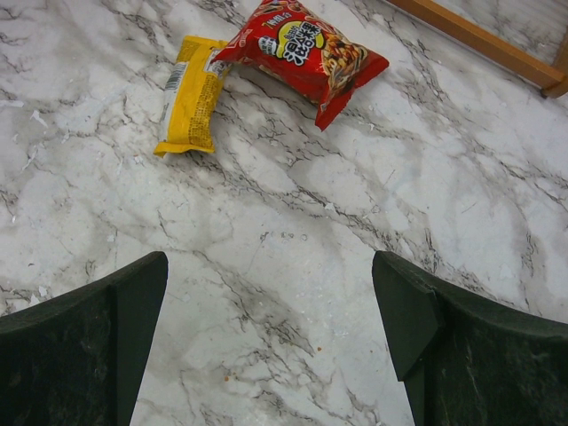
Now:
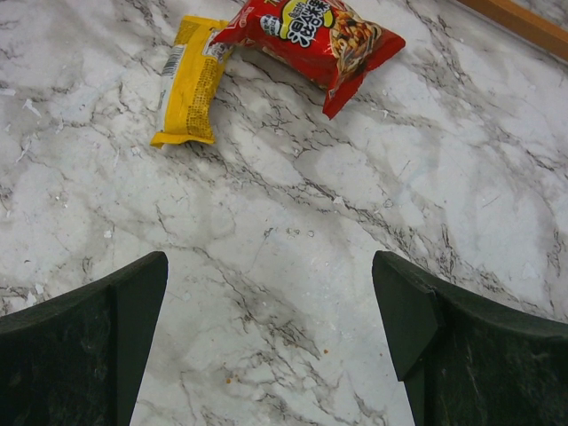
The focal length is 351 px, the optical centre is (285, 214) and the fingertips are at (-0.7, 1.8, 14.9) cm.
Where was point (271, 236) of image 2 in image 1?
[266, 240]
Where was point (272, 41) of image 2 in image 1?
[269, 59]
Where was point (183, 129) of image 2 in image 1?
[185, 139]
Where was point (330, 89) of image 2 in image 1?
[322, 103]
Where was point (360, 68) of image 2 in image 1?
[349, 85]
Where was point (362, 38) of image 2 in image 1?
[350, 58]
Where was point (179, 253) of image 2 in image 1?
[179, 256]
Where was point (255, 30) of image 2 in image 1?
[253, 50]
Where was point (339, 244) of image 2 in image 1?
[331, 247]
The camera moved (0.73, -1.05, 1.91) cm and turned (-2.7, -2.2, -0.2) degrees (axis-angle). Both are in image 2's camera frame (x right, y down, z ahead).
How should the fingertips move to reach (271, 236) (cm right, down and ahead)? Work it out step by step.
Same point in image 1: (266, 240)
Lens distortion: small
With the camera's turn undone = (266, 240) rotated by (2.7, 2.2, 0.2) degrees = (279, 223)
Disparity in y = 223 - 236 = -13 px
Pixels from centre = 223 - 214 = 9 px
Depth = (focal length × move down - pixels from centre × move ahead) / disparity = (351 × (-1.05) - 9 × 1.91) / (-13) = (-368.55 - 17.19) / (-13) = -385.74 / (-13) = 29.7 cm
Right of the camera = (x - centre x) × depth / focal length = (271 - 285) × 29.7 / 351 = -1.2 cm
Down from the camera = (y - centre y) × depth / focal length = (236 - 214) × 29.7 / 351 = 1.9 cm
From the fingertips = (right, down, depth) - fingertips = (-1.2, 1.9, 29.7) - (-0.7, 1.8, 14.9) = (-0.5, 0.1, 14.8) cm
If I closed now, would that point be between the fingertips? no
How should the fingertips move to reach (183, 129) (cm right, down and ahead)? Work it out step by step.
Same point in image 1: (185, 139)
Lens distortion: small
With the camera's turn undone = (185, 139) rotated by (2.7, 2.2, 0.2) degrees = (199, 122)
Disparity in x = 199 - 183 = 16 px
Pixels from centre = 199 - 285 = -86 px
Depth = (focal length × move right - pixels from centre × move ahead) / disparity = (351 × 0.73 - (-86) × 1.91) / 16 = (256.23 - (-164.26)) / 16 = 420.49 / 16 = 26.3 cm
Right of the camera = (x - centre x) × depth / focal length = (183 - 285) × 26.3 / 351 = -7.6 cm
Down from the camera = (y - centre y) × depth / focal length = (129 - 214) × 26.3 / 351 = -6.4 cm
From the fingertips = (right, down, depth) - fingertips = (-7.6, -6.4, 26.3) - (-0.7, 1.8, 14.9) = (-6.9, -8.2, 11.4) cm
If I closed now, would that point be between the fingertips? no
